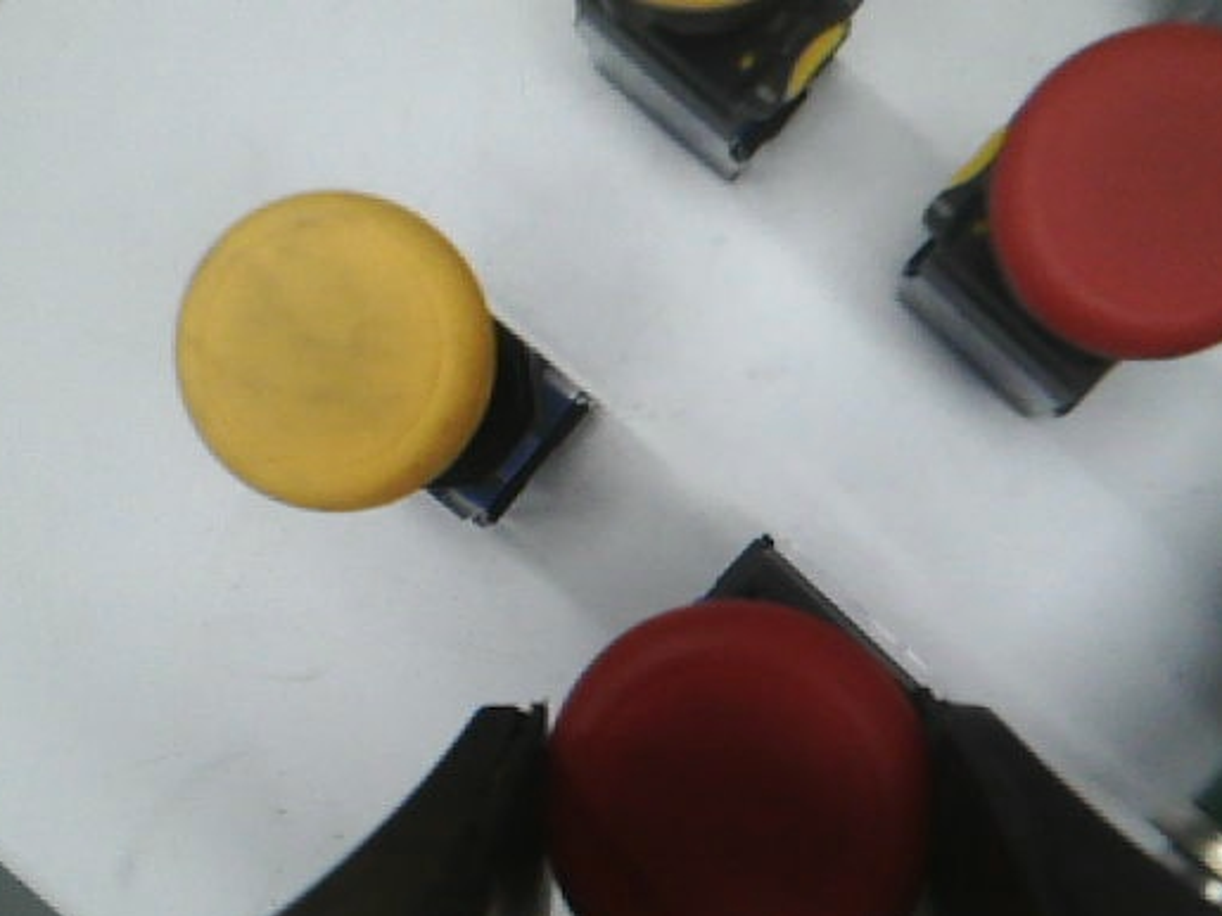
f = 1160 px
- Find the true width of the yellow button at column 335, row 342.
- 38 millimetres
